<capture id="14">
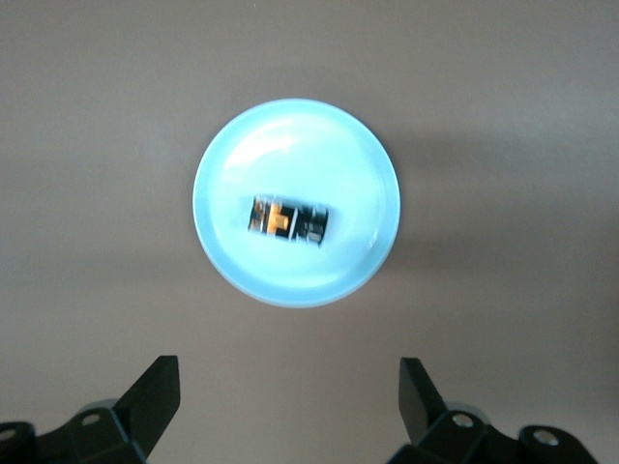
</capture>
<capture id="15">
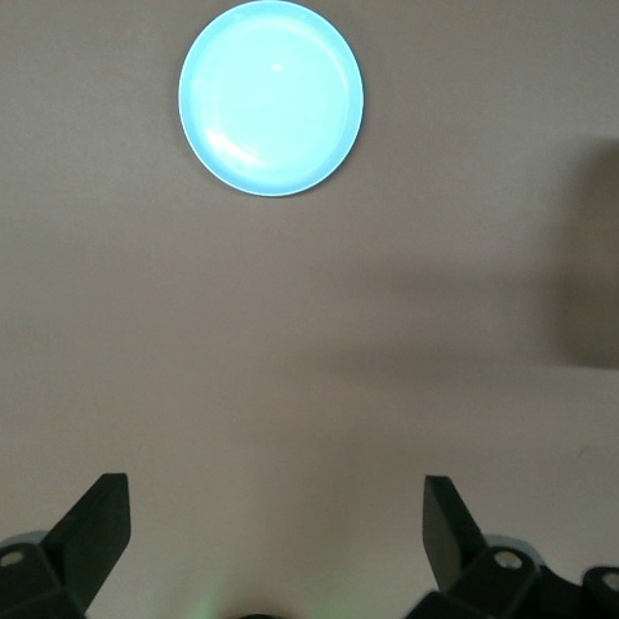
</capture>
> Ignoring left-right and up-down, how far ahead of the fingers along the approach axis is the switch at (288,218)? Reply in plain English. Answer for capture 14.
Roughly 16.0 centimeters ahead of the tips.
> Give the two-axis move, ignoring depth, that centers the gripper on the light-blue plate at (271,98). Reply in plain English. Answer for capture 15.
It needs 2.7 centimeters to the left and 25.3 centimeters up.
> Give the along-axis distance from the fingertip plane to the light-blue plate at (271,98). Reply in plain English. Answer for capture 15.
Roughly 37.0 centimeters ahead of the tips.
